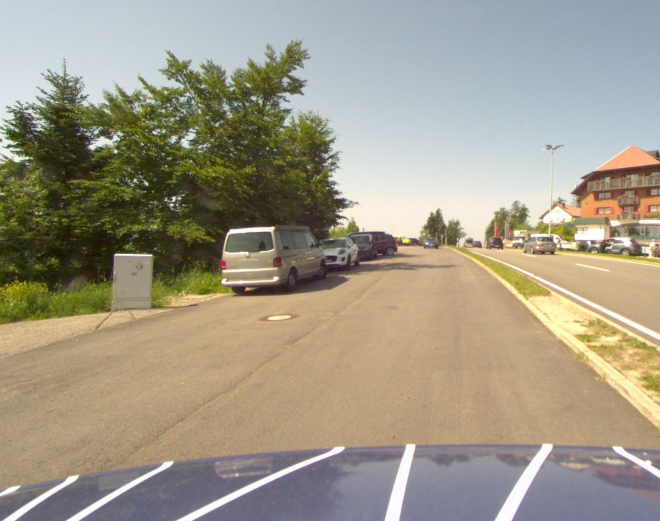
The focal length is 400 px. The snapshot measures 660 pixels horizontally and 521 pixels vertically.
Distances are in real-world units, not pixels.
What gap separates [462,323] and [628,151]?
78.6 m

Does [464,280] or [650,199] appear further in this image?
[650,199]

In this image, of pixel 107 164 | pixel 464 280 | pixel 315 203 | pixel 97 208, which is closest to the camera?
pixel 464 280

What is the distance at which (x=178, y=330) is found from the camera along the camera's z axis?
8752 millimetres

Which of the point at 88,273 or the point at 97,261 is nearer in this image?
the point at 97,261

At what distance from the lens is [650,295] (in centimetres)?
894

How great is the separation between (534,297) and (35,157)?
53.1 ft

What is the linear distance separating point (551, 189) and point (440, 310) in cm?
3526

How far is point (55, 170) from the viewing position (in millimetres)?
16289

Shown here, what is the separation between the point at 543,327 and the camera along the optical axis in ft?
21.5

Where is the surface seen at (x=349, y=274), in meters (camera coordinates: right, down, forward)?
(1.04, 0.59, 17.90)

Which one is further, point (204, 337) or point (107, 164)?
point (107, 164)

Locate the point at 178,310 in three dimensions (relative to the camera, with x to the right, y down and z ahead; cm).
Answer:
(-370, 125, 1146)

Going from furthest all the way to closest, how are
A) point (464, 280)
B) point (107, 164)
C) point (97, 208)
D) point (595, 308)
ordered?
point (107, 164)
point (97, 208)
point (464, 280)
point (595, 308)

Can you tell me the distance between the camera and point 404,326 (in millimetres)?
7504

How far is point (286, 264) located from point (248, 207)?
5000 millimetres

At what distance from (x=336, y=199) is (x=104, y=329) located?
2173cm

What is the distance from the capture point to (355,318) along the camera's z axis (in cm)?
858

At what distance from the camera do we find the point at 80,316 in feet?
34.4

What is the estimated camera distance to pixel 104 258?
1862 centimetres

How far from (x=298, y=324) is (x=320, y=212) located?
20.0 meters

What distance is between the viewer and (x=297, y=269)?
508 inches

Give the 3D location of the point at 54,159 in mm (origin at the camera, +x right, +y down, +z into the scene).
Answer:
(-9075, -3516, 15920)
